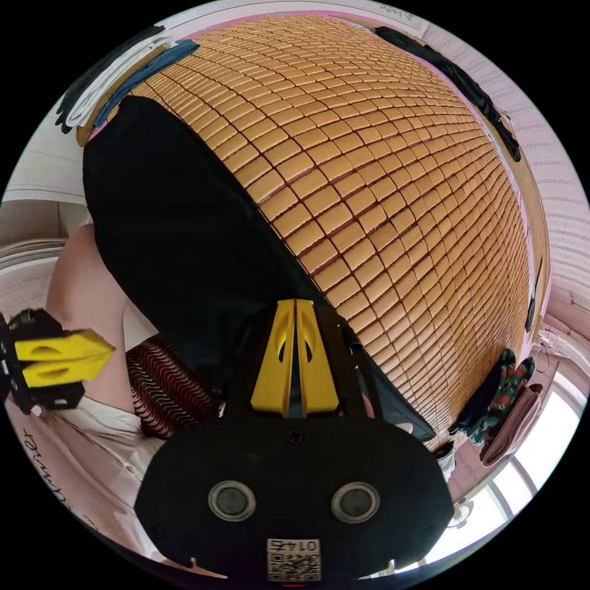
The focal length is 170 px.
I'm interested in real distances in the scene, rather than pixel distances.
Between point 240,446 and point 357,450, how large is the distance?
0.036 meters

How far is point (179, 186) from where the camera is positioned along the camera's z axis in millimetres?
139

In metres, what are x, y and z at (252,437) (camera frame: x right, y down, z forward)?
(-0.014, 0.042, 0.043)

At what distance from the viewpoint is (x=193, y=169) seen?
13.8 cm

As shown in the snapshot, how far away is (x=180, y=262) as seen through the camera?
6.43 inches

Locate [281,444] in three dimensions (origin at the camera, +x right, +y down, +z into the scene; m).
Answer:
(-0.005, 0.043, 0.042)

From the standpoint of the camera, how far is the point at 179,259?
162mm

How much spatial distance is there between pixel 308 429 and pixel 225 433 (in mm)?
27

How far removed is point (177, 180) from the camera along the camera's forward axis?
138mm

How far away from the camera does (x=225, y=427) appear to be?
0.148 feet

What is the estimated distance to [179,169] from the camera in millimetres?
135

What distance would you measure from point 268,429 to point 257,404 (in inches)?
0.55

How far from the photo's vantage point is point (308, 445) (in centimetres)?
4.1

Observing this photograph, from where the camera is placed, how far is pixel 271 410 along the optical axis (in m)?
0.057

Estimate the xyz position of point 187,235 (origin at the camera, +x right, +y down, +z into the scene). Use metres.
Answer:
(-0.118, -0.072, 0.158)
